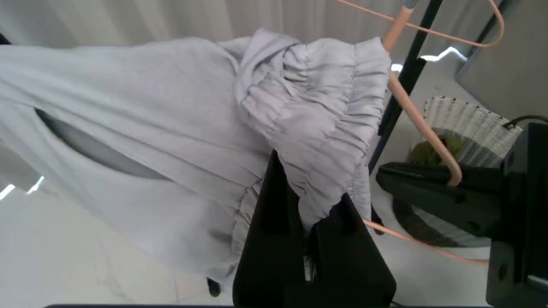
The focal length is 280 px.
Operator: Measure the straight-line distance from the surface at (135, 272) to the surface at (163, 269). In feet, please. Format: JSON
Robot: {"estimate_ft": 0.4}
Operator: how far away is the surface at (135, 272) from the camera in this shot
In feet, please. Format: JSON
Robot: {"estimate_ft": 3.8}
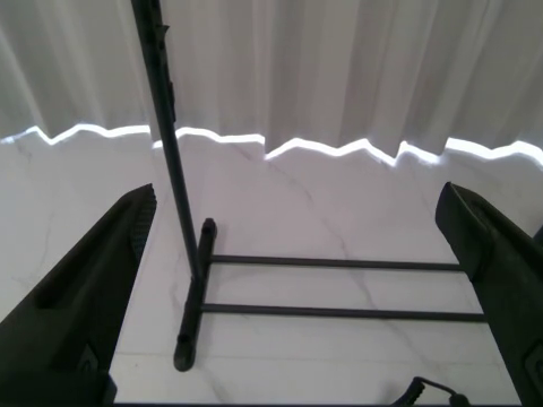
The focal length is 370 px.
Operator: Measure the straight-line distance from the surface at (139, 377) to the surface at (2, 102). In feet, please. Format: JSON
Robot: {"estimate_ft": 3.6}
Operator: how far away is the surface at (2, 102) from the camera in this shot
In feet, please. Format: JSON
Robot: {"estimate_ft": 4.1}
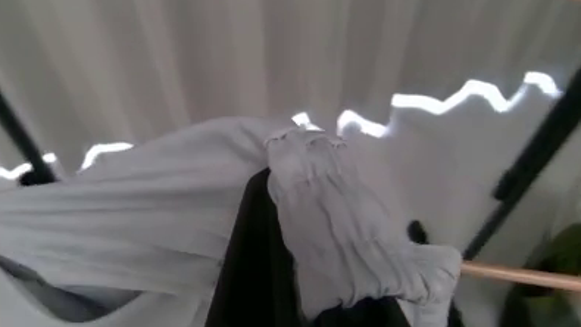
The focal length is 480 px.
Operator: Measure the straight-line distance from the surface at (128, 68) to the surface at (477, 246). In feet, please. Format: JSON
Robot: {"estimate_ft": 3.1}
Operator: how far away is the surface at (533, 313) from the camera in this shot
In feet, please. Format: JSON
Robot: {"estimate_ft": 3.4}
